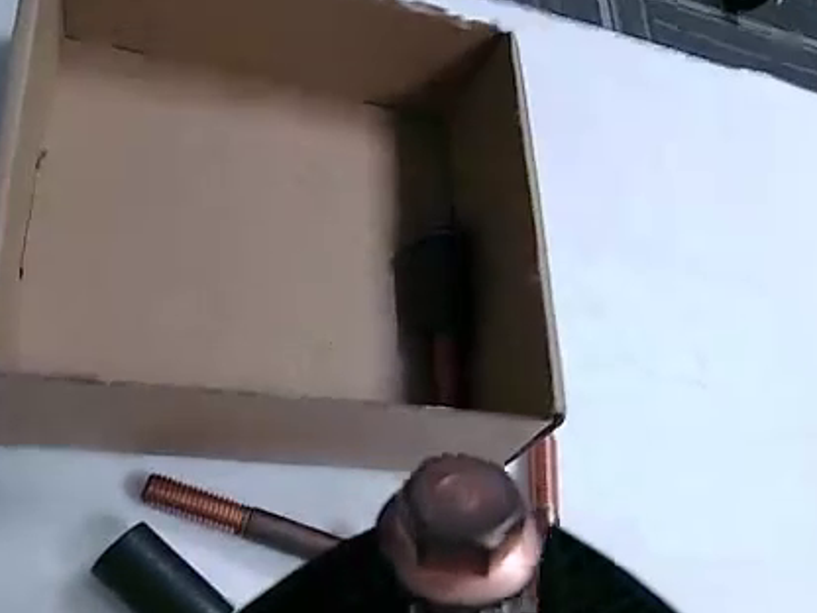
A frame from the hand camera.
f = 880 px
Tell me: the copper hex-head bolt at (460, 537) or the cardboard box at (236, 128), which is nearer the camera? The copper hex-head bolt.
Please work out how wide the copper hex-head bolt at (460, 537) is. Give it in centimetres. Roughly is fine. roughly 2 cm
